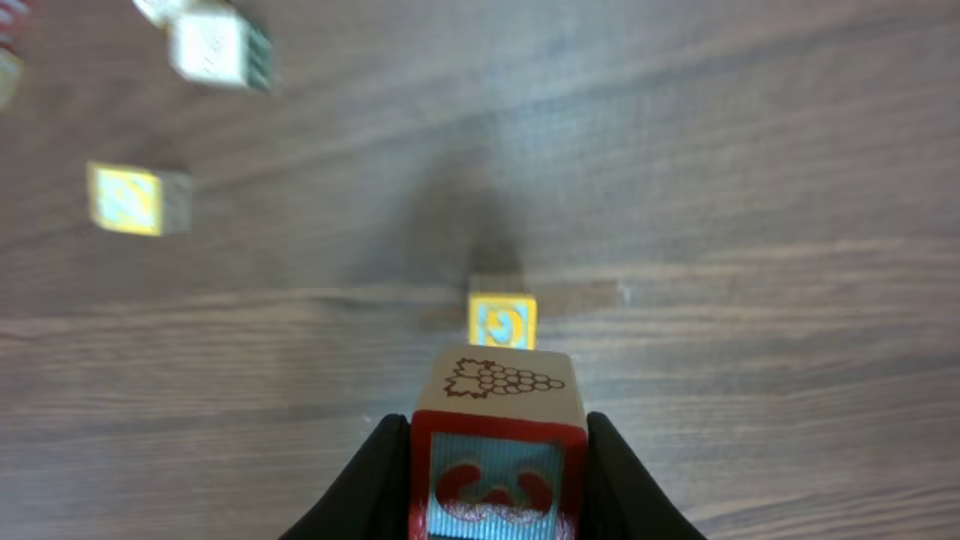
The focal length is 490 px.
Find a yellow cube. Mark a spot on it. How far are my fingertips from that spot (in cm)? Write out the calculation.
Where the fingertips would meet: at (476, 444), depth ≈ 9.5 cm
Yellow cube: at (501, 317), depth ≈ 22.1 cm
Forward = object depth − fingertip depth = 22.1 − 9.5 = 12.6 cm
Right of the fingertips ≈ 1.0 cm
Down from the fingertips ≈ -1.3 cm
Straight-line distance = √(forward² + right² + down²) = √(12.6² + 1.0² + (-1.3)²) = 12.7 cm
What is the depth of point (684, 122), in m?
0.261
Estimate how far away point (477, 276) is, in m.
0.278
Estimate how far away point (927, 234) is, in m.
0.276
